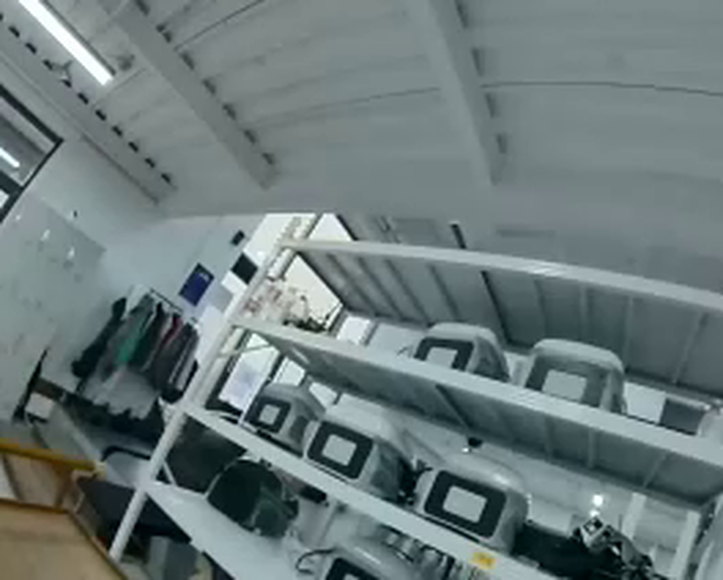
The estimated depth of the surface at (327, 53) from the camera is 2.32 metres.
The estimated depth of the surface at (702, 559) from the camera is 0.87 metres.
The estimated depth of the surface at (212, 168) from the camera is 3.95 metres.
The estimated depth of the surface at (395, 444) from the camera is 1.27 metres.
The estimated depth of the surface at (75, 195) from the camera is 3.96 metres.
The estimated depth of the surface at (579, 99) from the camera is 1.76 metres.
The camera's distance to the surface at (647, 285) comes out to 1.02 metres.
